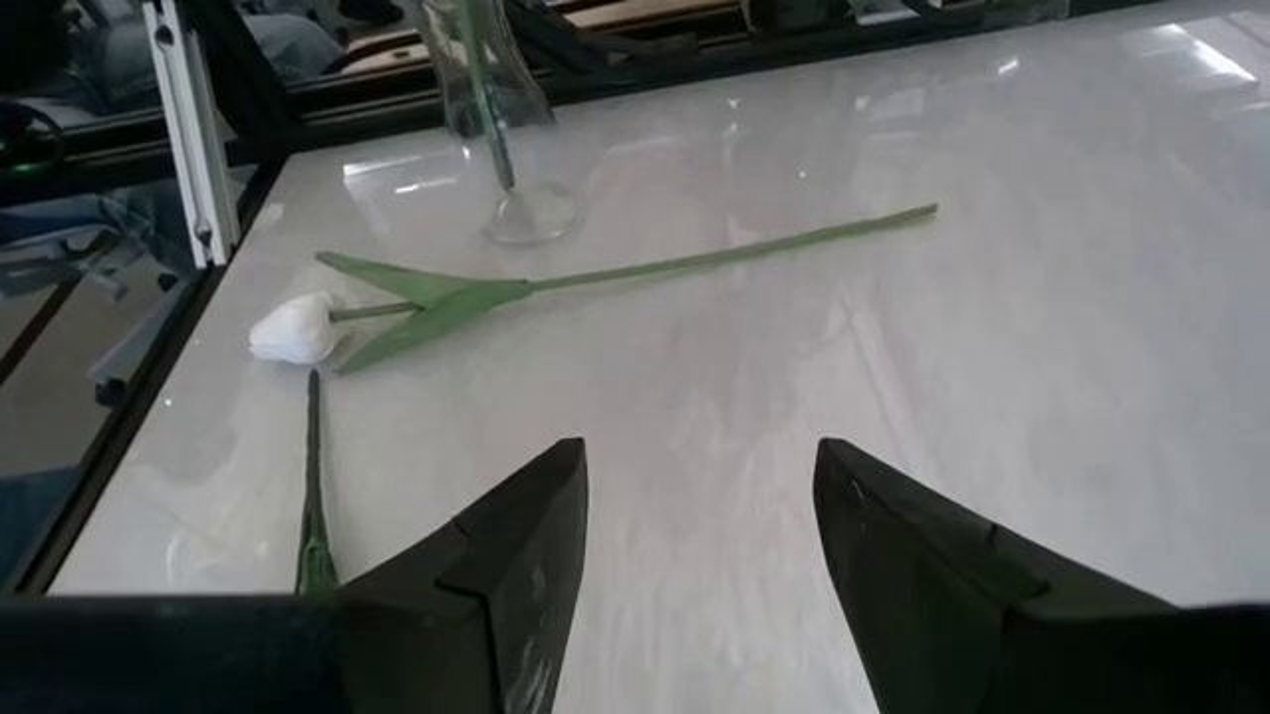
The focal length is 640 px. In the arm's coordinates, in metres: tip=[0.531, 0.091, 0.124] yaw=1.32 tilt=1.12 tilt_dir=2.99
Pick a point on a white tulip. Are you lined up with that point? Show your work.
White tulip: pixel (294, 330)
Where the gripper would land if lowered straight down: (751, 679)
Offset right in the picture ≈ -0.187 m
Offset up in the picture ≈ 0.146 m
Picture right, in the arm's axes = (cos(yaw), sin(yaw)) = (cos(1.32), sin(1.32)) = (0.248, 0.969)
Picture up, in the arm's axes = (-sin(yaw), cos(yaw)) = (-0.969, 0.248)
Move = offset right * picture right + offset up * picture up = -0.187 * (0.248, 0.969) + 0.146 * (-0.969, 0.248) = (-0.188, -0.145) m
Target = tip + move = (0.531, 0.091) + (-0.188, -0.145) = (0.343, -0.054) m
Length of the move = sqrt((-0.188)^2 + (-0.145)^2) = 0.237 m
Lined up (within 0.02 m)? 0.237 >= 0.02, so no
